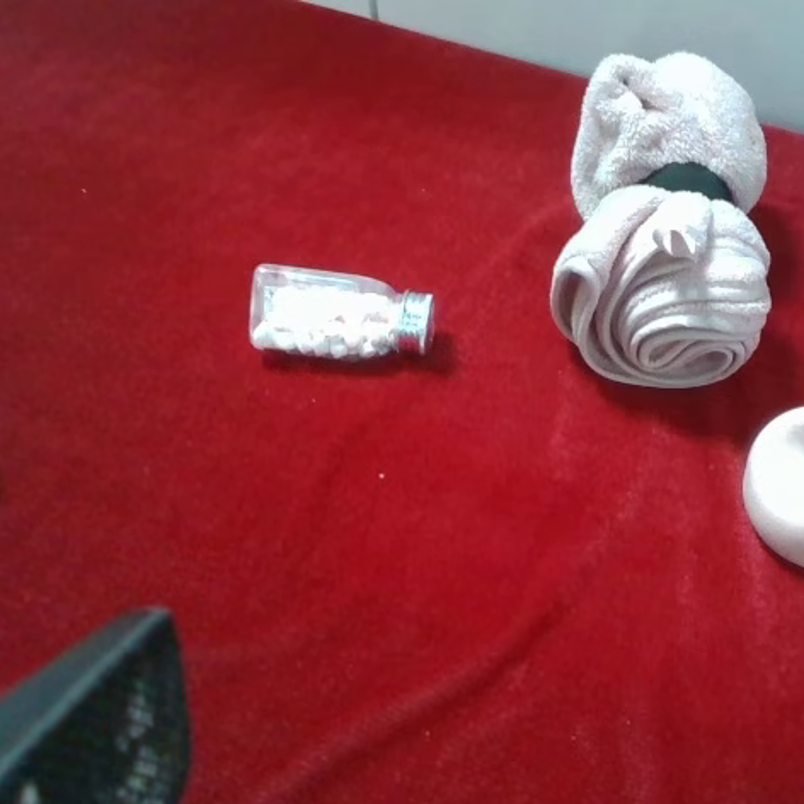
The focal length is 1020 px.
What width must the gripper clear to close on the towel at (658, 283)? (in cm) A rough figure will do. 10 centimetres
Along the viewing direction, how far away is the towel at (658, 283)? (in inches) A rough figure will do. 18 inches
